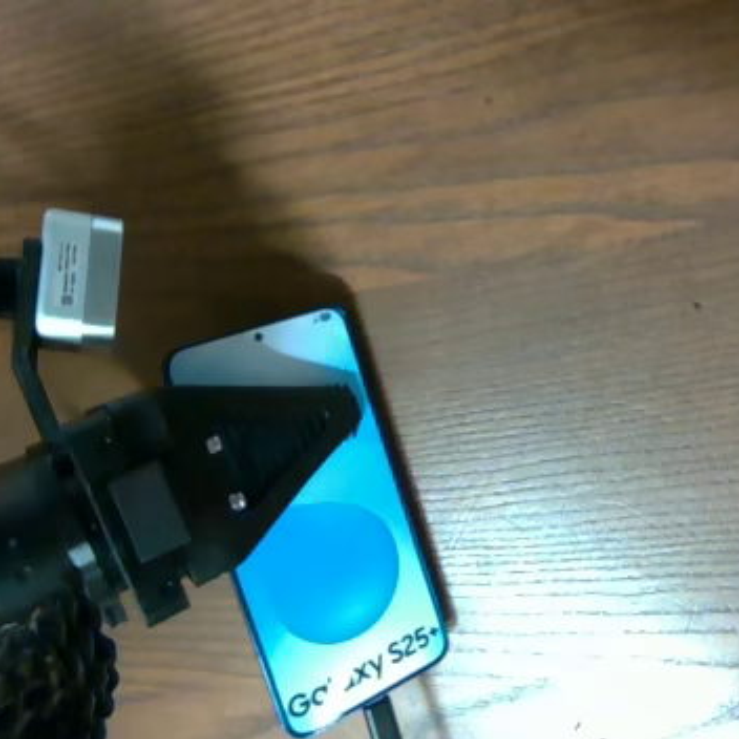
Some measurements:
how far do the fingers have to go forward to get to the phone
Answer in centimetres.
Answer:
14.1 cm ahead.
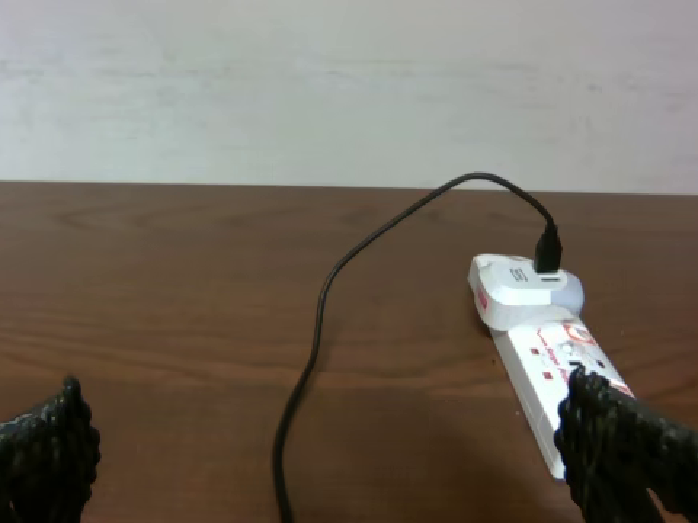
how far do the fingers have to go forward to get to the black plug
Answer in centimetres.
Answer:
23.3 cm ahead.
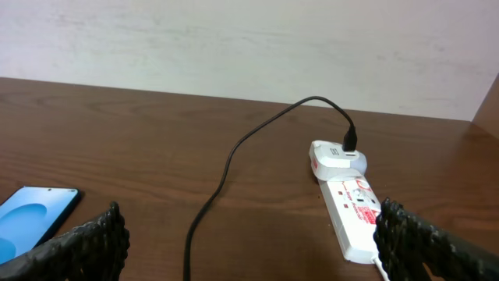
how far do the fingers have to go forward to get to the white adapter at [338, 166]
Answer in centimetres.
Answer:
21.2 cm ahead.
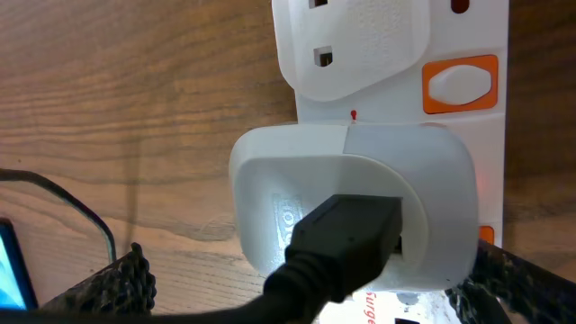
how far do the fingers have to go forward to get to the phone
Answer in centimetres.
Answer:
13.2 cm ahead.
